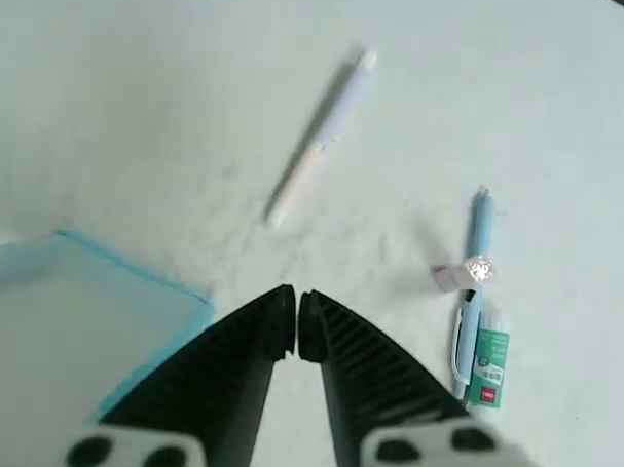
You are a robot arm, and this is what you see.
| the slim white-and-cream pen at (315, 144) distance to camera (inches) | 13.7 |
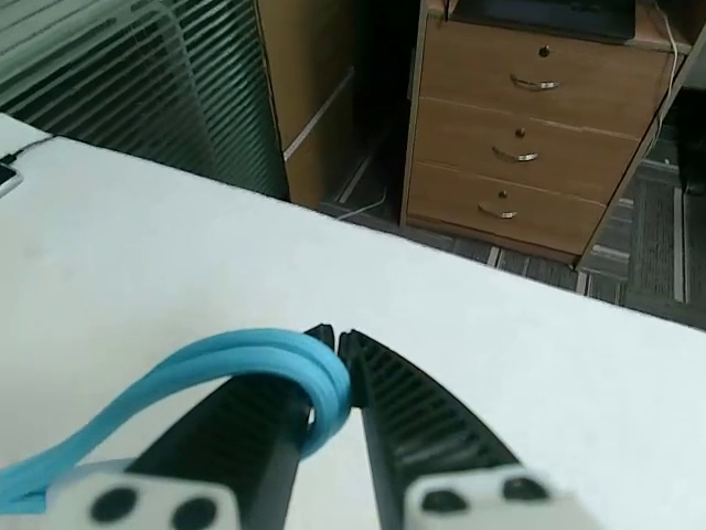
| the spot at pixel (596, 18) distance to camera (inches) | 45.6 |
